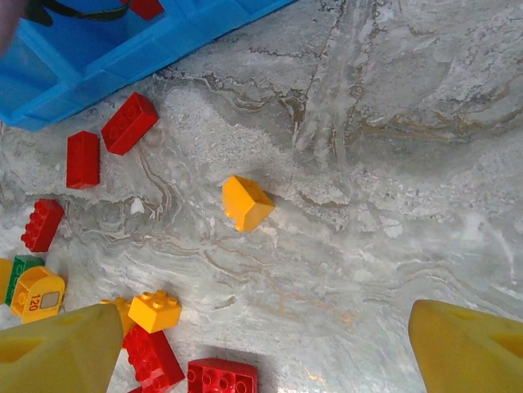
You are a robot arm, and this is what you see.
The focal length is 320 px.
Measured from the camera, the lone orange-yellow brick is 24 centimetres away.
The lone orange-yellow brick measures 4 centimetres across.
